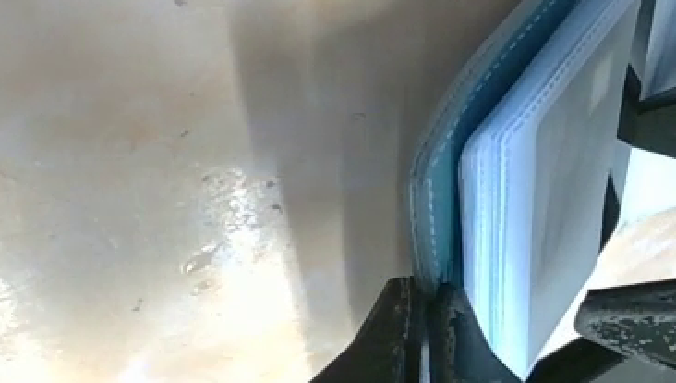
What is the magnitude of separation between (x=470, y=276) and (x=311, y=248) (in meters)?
0.037

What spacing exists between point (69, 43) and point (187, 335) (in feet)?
0.231

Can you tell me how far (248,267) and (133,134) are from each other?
0.043 meters

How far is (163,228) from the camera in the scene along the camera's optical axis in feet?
0.466

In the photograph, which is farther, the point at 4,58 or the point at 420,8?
the point at 420,8

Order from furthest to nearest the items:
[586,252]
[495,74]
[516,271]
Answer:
[586,252] → [516,271] → [495,74]

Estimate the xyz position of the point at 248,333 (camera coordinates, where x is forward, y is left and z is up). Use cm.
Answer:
(17.3, 1.9, -3.0)

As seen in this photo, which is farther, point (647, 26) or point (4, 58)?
point (647, 26)

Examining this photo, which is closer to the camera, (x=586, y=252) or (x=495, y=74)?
(x=495, y=74)

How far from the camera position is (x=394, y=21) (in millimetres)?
140

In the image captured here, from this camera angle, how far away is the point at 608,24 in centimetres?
14.3

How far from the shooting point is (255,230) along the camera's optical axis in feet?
0.506

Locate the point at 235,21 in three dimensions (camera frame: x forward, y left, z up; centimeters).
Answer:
(12.4, 1.5, 2.6)

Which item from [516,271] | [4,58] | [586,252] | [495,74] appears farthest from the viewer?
[586,252]

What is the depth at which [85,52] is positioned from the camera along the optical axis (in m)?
0.114

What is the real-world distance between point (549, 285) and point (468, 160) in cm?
6.0

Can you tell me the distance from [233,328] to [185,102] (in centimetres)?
5.9

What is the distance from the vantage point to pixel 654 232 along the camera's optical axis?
258 mm

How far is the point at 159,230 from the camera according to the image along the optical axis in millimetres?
142

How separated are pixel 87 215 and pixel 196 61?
3.1 cm

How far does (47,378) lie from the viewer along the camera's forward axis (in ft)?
0.491

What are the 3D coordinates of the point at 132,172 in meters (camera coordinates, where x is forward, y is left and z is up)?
(0.131, 0.032, 0.003)

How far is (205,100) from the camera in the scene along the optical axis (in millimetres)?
130
